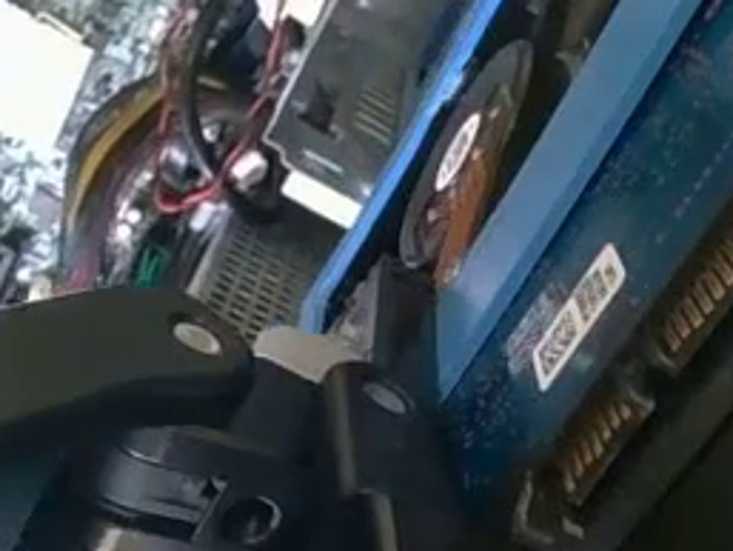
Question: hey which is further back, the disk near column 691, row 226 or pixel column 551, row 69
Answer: pixel column 551, row 69

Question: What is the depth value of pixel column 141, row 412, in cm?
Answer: 9.9 cm

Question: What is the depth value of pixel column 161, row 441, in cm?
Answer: 10.1 cm

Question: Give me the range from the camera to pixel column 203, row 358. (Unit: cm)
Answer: 10.6 cm

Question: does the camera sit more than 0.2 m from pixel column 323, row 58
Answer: yes

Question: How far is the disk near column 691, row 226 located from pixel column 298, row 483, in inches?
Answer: 1.7 in

